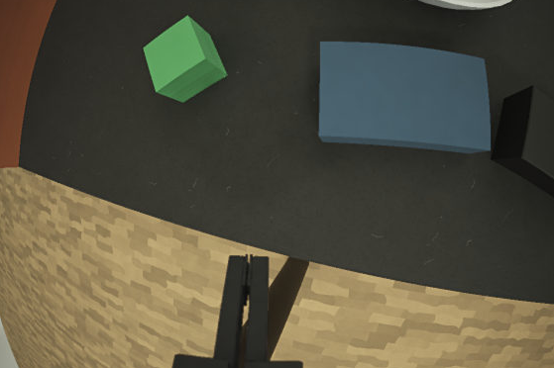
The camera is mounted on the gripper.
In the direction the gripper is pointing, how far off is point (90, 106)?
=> Roughly 0.130 m.
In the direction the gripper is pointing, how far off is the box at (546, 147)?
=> Roughly 0.005 m.
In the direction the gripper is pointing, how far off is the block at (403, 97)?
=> Roughly 0.040 m.
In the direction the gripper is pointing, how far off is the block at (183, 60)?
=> Roughly 0.076 m.
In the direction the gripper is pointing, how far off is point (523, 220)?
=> Roughly 0.011 m.
